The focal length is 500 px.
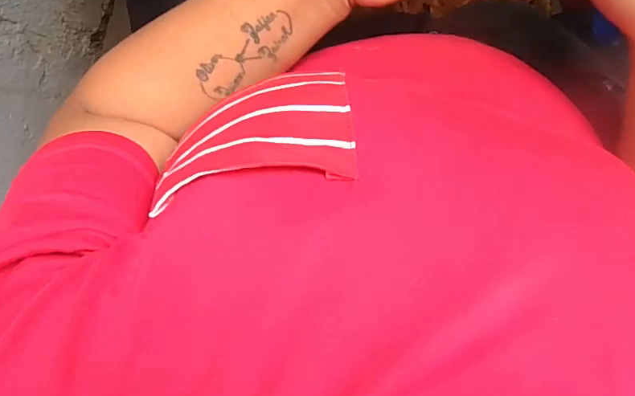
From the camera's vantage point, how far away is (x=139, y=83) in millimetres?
314

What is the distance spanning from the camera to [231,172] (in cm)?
22.0

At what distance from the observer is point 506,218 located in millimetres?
219

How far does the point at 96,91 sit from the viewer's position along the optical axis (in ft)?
1.058

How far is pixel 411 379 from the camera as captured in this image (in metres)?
0.181

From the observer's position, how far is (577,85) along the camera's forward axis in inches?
14.36

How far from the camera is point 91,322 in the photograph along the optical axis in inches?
7.17

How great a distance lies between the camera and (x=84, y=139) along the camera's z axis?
27.2 centimetres
